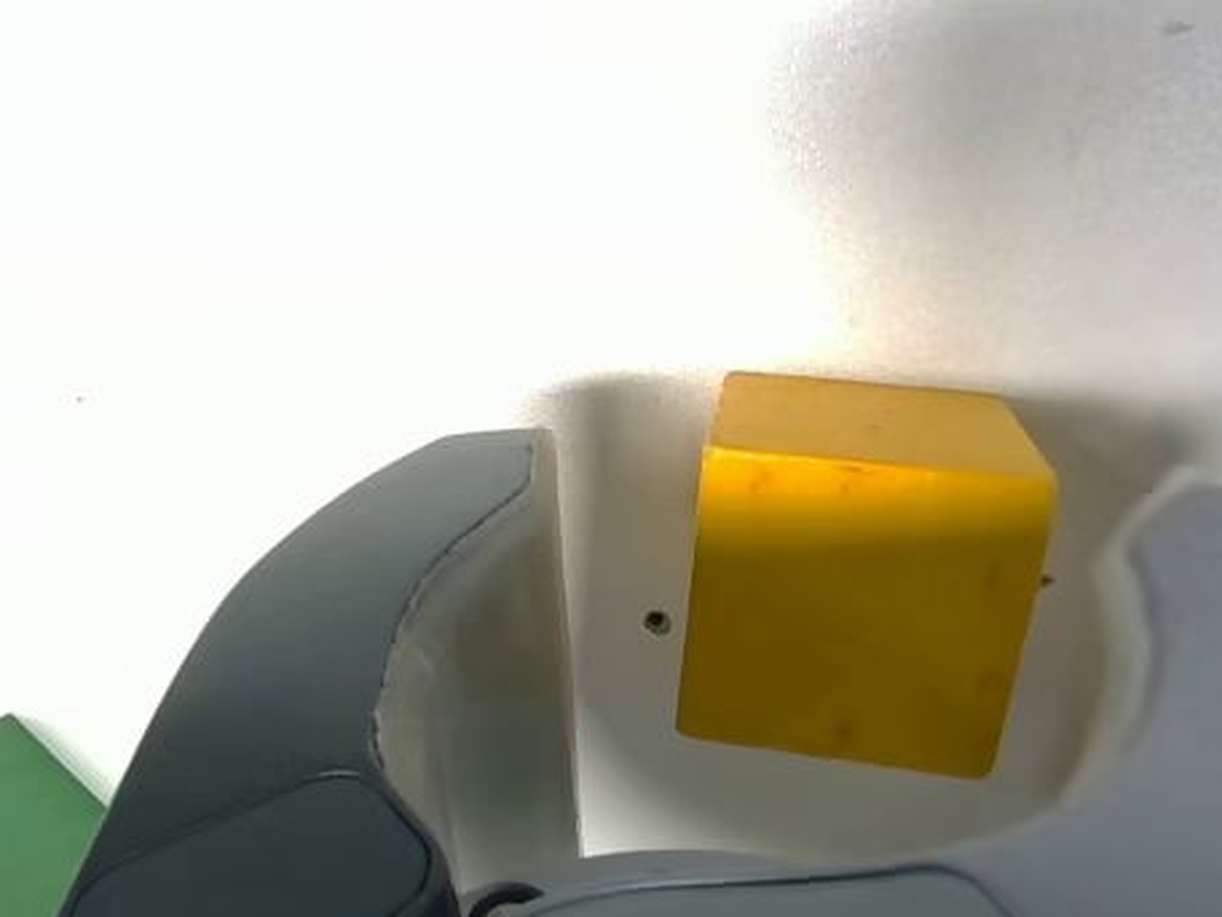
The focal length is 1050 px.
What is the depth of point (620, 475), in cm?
16.9
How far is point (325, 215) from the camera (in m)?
0.164
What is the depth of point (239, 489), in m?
0.184
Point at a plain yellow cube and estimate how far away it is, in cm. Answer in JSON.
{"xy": [866, 572], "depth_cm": 12.9}
